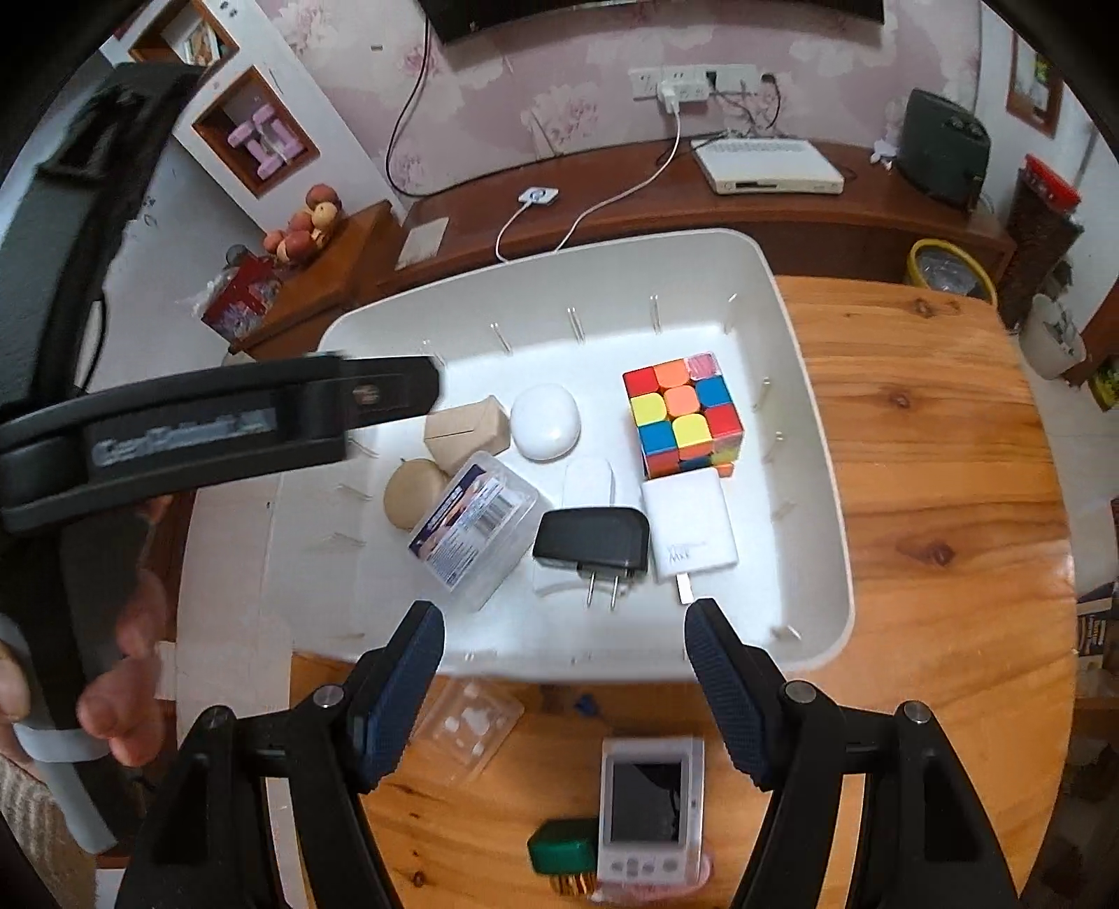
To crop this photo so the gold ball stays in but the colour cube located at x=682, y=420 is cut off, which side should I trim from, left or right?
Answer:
right
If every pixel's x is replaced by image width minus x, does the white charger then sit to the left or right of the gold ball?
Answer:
left
